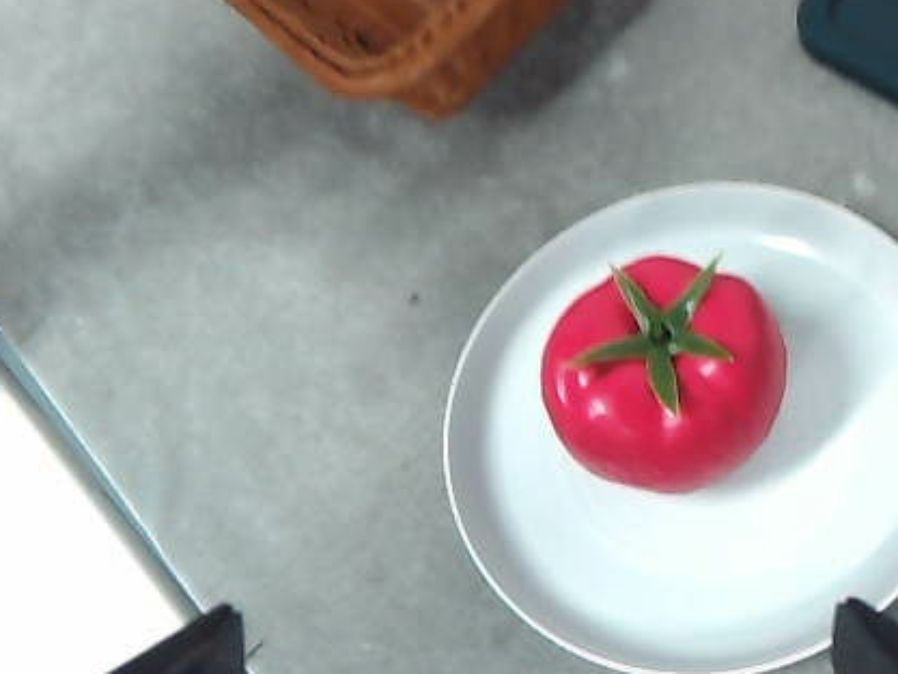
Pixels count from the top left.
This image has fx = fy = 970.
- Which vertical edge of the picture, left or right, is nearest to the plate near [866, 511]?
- right
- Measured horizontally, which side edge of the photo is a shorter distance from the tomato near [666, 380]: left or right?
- right
